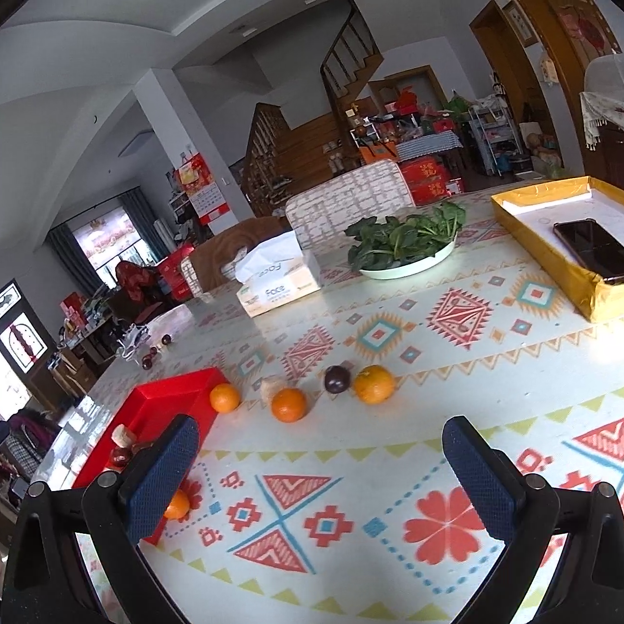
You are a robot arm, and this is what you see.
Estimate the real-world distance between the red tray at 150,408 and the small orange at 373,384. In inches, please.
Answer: 15.9 inches
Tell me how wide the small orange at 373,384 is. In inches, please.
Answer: 1.3 inches
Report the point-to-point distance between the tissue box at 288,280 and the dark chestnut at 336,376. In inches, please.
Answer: 10.0 inches
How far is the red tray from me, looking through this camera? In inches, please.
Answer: 17.2 inches
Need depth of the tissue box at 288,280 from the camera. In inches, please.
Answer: 19.0 inches
